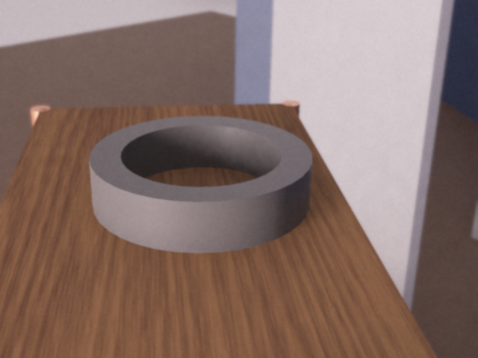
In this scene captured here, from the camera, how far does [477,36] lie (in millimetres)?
3727

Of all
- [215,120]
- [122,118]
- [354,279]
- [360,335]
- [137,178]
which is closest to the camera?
[360,335]

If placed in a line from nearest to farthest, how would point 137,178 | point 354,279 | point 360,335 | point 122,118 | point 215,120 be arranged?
point 360,335 → point 354,279 → point 137,178 → point 215,120 → point 122,118

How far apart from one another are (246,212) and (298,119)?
16.8 centimetres

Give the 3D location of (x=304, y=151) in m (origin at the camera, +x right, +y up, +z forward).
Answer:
(0.031, 0.013, 0.342)

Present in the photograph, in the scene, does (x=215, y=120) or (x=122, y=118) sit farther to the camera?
(x=122, y=118)

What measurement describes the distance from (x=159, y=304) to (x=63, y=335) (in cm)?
3.7

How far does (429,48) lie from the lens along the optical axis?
1.230 meters

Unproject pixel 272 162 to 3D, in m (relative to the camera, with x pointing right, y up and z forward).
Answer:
(0.017, 0.008, 0.356)

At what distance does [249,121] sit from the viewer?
1.243 feet

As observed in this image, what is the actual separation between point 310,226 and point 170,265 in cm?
7.0

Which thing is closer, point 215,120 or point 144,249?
point 144,249

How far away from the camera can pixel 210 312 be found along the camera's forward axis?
0.859ft

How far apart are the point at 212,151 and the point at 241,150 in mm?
16

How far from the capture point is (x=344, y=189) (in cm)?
146.5

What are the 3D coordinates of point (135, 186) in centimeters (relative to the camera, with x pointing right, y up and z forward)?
(-4.4, -0.3, 30.3)

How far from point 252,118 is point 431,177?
282.2 cm

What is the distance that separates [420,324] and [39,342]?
6.716 feet

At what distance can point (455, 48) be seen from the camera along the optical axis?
155.32 inches

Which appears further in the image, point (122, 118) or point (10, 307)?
point (122, 118)

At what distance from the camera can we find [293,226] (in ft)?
1.048

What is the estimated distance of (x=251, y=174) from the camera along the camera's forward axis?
1.228ft

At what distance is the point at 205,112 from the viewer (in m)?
0.462
